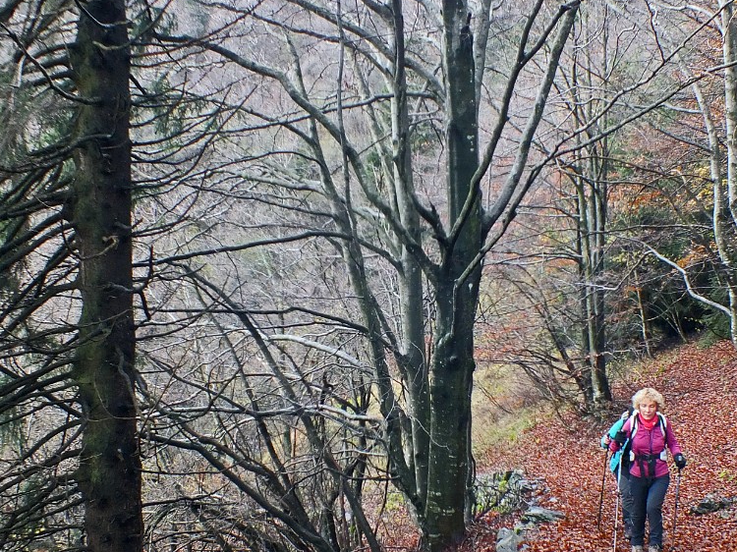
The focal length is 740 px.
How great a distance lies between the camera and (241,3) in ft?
32.0

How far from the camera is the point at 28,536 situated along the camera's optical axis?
6.45 metres

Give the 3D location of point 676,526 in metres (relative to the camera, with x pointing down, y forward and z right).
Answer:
(2.95, 8.60, 3.61)

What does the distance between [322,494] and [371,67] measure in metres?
7.09

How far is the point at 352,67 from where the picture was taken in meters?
11.6

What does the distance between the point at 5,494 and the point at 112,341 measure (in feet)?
7.21

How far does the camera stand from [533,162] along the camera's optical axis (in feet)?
56.6

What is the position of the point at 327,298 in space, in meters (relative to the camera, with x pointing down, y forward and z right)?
(0.39, 12.76, -0.70)

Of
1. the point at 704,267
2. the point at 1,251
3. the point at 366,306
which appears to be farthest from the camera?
the point at 704,267

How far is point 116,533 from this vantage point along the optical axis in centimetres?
620

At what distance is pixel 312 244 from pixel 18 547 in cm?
837

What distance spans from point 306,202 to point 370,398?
4.20 metres

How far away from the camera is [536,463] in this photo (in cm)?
1591

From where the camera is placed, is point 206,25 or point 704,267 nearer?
point 206,25

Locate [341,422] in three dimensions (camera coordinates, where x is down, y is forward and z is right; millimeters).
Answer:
(1691, 8485, -309)

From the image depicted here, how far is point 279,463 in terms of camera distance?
743cm

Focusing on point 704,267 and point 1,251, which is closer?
point 1,251

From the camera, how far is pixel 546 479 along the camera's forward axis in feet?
44.2

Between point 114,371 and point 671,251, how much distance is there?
1636 cm

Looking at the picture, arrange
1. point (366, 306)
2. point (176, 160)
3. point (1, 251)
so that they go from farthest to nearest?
point (366, 306) → point (176, 160) → point (1, 251)

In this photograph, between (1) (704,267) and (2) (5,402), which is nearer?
(2) (5,402)

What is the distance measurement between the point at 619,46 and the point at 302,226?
1036 cm

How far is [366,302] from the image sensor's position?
8.42 meters
